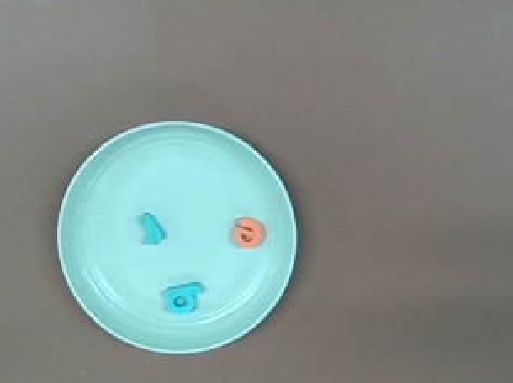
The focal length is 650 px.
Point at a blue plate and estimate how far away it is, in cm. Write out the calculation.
Position in the image: (177, 217)
Edge pixels: (58, 237), (295, 237)
Span in the image = 295 - 58 = 237 px
True span ~ 19.8 cm
Distance from the camera = focal length * true span / span in the image = 650 * 19.8 / 237 = 54.3 cm
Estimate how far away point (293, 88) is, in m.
0.546
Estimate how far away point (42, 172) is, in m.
0.559
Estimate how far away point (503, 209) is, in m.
0.560
